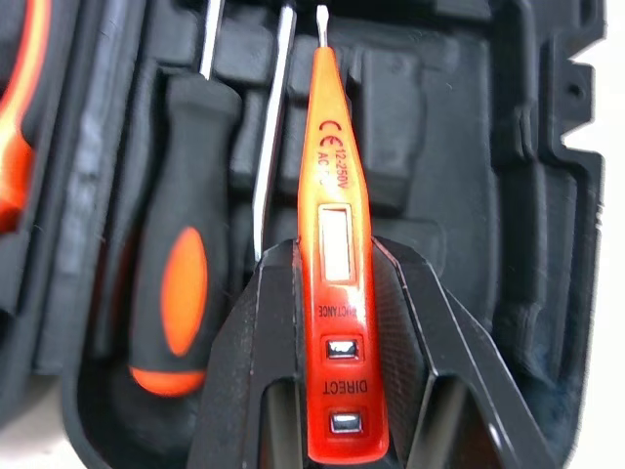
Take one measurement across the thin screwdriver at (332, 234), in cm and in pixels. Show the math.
True span ≈ 1.7 cm
Endpoints: (299, 236), (370, 233)
Apparent span = √((370 - 299)² + (236 - 233)²) = 71 px
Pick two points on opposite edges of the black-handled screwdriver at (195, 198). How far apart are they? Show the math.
True span ≈ 1.9 cm
Endpoints: (153, 194), (226, 201)
Apparent span = √((226 - 153)² + (201 - 194)²) = 73 px
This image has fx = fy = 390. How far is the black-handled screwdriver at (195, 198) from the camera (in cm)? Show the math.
Depth = focal length · true span / apparent span = 390 · 1.9 / 73 = 10.2 cm
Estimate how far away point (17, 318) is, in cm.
9.0
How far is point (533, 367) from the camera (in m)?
0.11
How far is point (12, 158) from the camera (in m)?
0.10
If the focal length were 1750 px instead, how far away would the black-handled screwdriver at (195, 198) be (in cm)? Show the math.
Depth = focal length · true span / apparent span = 1750 · 1.9 / 73 = 45.5 cm
